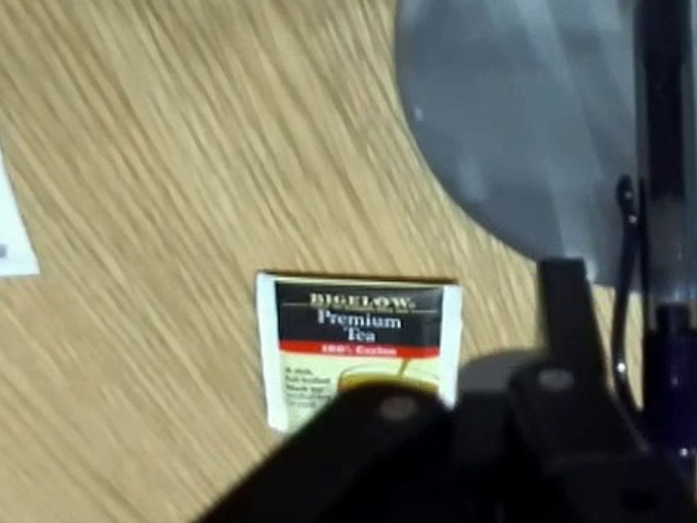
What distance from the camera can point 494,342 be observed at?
0.307m

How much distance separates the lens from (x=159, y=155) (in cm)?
27.1

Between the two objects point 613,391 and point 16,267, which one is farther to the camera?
point 16,267

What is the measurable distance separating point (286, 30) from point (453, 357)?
114 millimetres

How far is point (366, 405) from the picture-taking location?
4.52 inches

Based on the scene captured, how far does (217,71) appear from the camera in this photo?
0.252 meters

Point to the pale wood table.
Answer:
[155, 80]

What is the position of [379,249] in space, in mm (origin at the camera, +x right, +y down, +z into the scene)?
(9, -3, 287)

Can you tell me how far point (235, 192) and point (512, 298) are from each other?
0.080 meters

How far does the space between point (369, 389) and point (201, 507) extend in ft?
0.874

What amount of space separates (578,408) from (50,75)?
182 millimetres

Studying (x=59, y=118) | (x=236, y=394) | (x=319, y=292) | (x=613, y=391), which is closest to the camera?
(x=613, y=391)

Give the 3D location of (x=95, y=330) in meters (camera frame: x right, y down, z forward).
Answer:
(-0.070, 0.019, 0.317)

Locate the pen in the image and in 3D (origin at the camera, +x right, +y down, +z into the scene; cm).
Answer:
(665,124), at (4.9, -2.1, 16.1)

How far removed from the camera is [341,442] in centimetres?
10.8

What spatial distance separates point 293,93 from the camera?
0.254 metres

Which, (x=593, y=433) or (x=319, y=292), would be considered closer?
(x=593, y=433)

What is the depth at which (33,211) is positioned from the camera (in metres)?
0.287

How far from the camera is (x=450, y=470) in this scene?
0.118 meters
